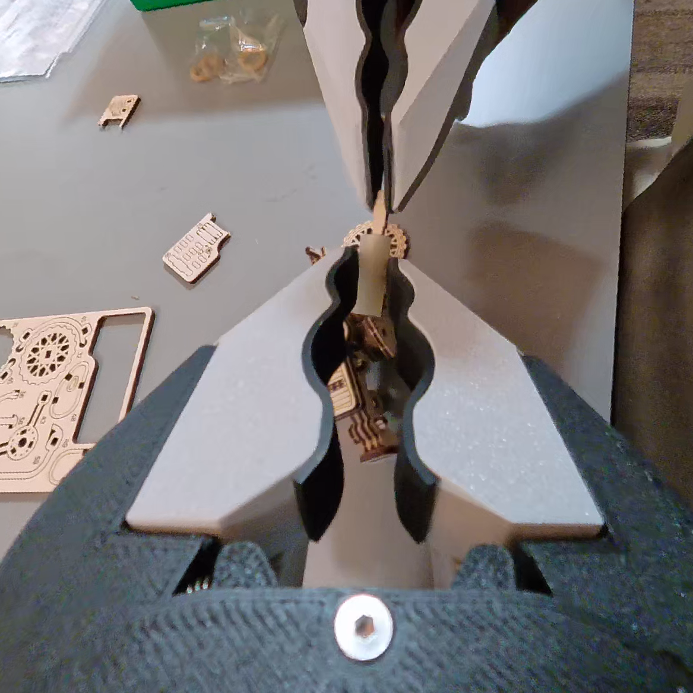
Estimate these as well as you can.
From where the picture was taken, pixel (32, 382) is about 25.6 cm away.
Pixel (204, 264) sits 25.7 cm from the camera.
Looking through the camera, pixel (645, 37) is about 115.1 cm away.
